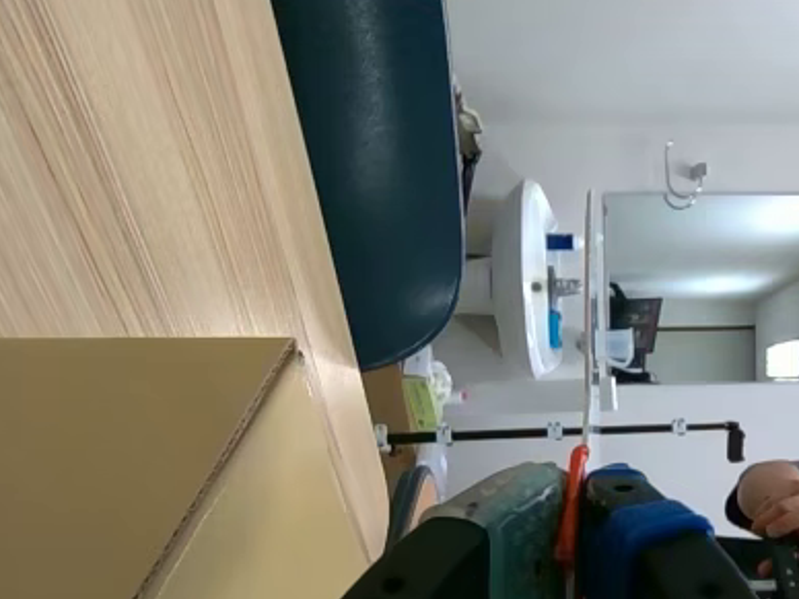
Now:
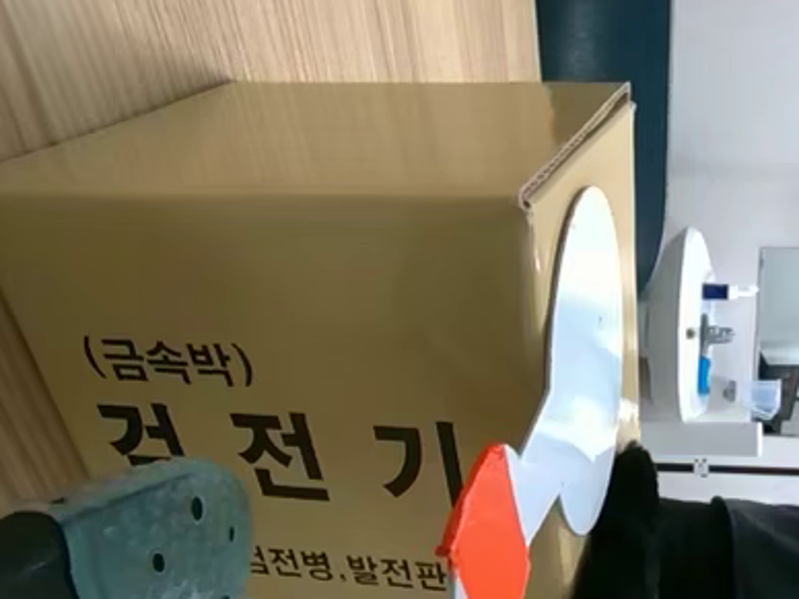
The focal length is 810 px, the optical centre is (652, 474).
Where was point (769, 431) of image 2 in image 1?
[624, 380]
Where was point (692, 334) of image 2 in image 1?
[539, 288]
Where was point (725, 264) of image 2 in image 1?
[568, 212]
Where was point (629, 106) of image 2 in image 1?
[295, 368]
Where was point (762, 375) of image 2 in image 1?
[616, 321]
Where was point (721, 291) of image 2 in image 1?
[566, 241]
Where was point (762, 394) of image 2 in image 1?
[615, 344]
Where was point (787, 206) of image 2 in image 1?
[626, 150]
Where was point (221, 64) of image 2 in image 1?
out of view
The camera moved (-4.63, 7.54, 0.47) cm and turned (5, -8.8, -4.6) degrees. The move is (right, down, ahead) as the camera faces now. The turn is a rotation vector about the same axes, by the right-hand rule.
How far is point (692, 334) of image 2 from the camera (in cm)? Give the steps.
In image 1: (539, 288)
Lens distortion: small
With the camera's turn undone = (539, 288) rotated by (-5, 8.8, 4.6) degrees = (677, 359)
Parallax in y = 359 - 334 = 25 px
Pixels from centre = 359 - 474 = -115 px
Depth = (focal length × move down - pixels from centre × move ahead) / parallax = (810 × 7.54 - (-115) × 0.47) / 25 = (6107.4 - (-54.05)) / 25 = 6161.45 / 25 = 246.5 cm
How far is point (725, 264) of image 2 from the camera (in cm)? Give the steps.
In image 1: (568, 212)
Lens distortion: small
With the camera's turn undone = (568, 212) rotated by (-5, 8.8, 4.6) degrees = (711, 288)
Parallax in y = 288 - 264 = 24 px
Pixels from centre = 288 - 474 = -186 px
Depth = (focal length × move down - pixels from centre × move ahead) / parallax = (810 × 7.54 - (-186) × 0.47) / 24 = (6107.4 - (-87.42)) / 24 = 6194.82 / 24 = 258.1 cm
